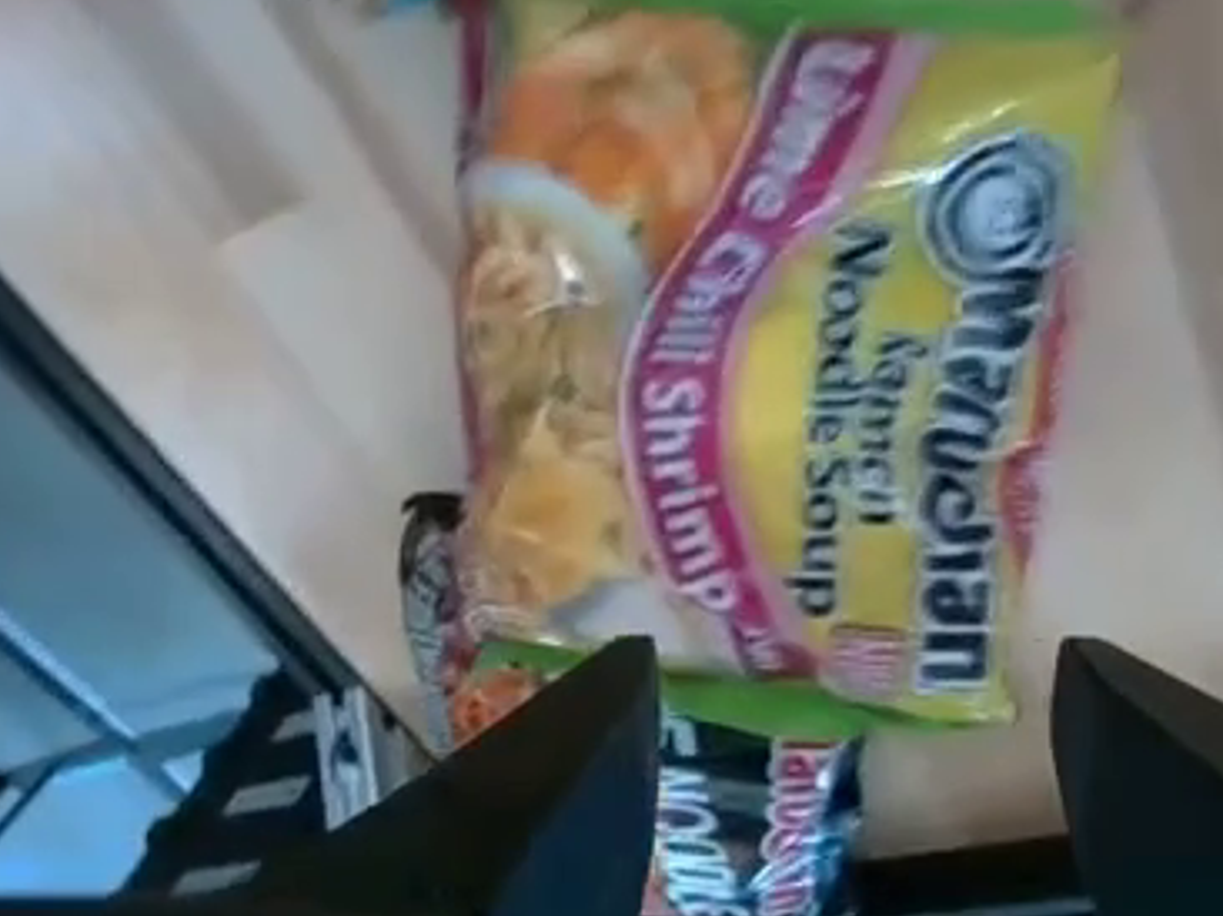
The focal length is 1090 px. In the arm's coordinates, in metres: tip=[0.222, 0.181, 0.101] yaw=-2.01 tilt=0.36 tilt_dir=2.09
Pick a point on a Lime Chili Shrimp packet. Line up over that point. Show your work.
Lime Chili Shrimp packet: pixel (766, 362)
Spot straight below the gripper: (939, 338)
Offset right in the image ~ -0.027 m
Offset up in the image ~ -0.005 m
Image right, in the arm's axes = (cos(yaw), sin(yaw)) = (cos(-2.01), sin(-2.01)) = (-0.425, -0.905)
Image up, in the arm's axes = (-sin(yaw), cos(yaw)) = (0.905, -0.425)
Move = offset right * image right + offset up * image up = -0.027 * (-0.425, -0.905) + (-0.005) * (0.905, -0.425) = (0.007, 0.027) m
Goal = tip + move = (0.222, 0.181) + (0.007, 0.027) = (0.229, 0.208) m
Length of the move = sqrt(0.007**2 + 0.027**2) = 0.028 m
Lined up to begin with (within 0.02 m)? 0.028 >= 0.02, so no
